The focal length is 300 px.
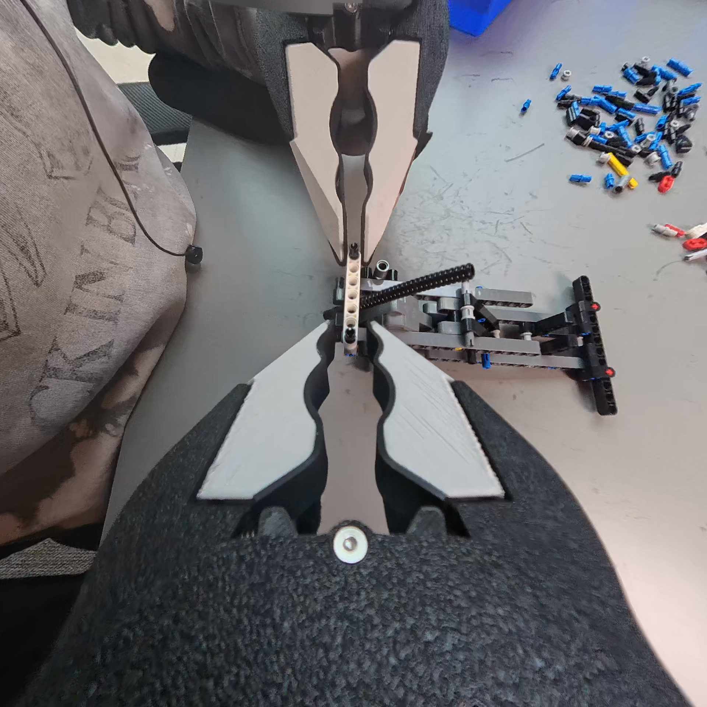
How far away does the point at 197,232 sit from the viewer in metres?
0.251

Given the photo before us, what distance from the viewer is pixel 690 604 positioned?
0.175 meters

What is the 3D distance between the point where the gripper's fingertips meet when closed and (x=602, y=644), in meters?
0.129

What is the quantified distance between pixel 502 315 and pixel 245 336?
18.7 cm

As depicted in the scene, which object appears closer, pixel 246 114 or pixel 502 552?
pixel 502 552

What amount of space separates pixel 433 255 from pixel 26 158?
255 mm

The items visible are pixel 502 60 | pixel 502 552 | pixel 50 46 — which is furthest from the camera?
pixel 502 60

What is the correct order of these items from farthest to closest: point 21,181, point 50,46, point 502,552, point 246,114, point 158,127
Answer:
point 158,127 > point 246,114 > point 50,46 > point 21,181 > point 502,552

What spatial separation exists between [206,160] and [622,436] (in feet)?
1.314

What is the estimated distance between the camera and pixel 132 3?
9.43 inches

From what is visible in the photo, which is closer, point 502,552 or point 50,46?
point 502,552

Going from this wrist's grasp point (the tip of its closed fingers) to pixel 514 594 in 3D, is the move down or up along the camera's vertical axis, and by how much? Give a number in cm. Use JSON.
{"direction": "down", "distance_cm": 5.2}

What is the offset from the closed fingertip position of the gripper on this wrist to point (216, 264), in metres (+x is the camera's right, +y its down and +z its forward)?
(-0.111, -0.058, 0.089)

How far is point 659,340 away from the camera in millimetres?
222

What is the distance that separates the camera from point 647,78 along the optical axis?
0.294 m

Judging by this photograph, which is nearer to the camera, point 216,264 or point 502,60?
point 216,264

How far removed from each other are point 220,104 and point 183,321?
0.205 meters

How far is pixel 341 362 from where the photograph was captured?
21.8cm

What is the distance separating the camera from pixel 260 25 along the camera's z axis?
0.141 metres

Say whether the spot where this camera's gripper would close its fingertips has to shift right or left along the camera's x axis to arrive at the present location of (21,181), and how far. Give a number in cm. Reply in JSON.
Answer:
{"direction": "left", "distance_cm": 15.9}

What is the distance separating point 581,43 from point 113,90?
0.447 m

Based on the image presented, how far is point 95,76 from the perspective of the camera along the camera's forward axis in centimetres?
19.0

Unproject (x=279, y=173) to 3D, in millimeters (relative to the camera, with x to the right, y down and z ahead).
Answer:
(-67, -162, 267)

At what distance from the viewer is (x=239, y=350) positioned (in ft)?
0.723

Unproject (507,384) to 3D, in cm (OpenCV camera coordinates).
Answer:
(11.1, 2.3, 21.3)

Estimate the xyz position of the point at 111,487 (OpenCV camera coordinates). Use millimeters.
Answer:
(-166, 92, 204)

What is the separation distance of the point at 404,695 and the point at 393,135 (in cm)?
18.9
